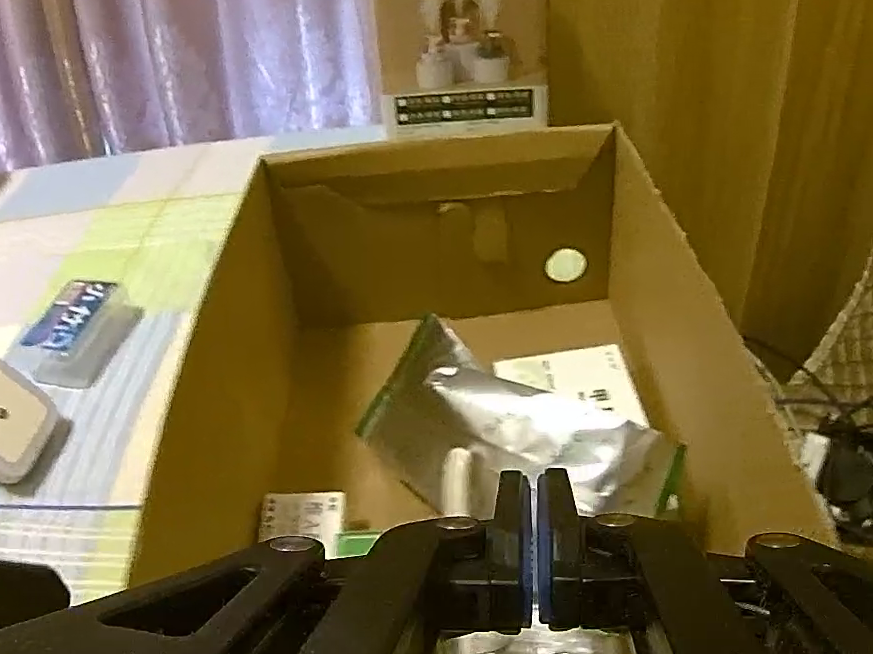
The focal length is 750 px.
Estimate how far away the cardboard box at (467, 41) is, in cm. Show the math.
Actual size ≈ 12.7 cm
Edge pixels: (376, 45), (545, 38)
Size in the image = √((545 - 376)² + (45 - 38)²) = 169 px
Depth = focal length × actual size / size in the image = 750 × 12.7 / 169 = 56.4 cm
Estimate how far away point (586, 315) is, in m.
0.49
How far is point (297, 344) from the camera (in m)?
0.46
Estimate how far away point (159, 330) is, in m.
0.48
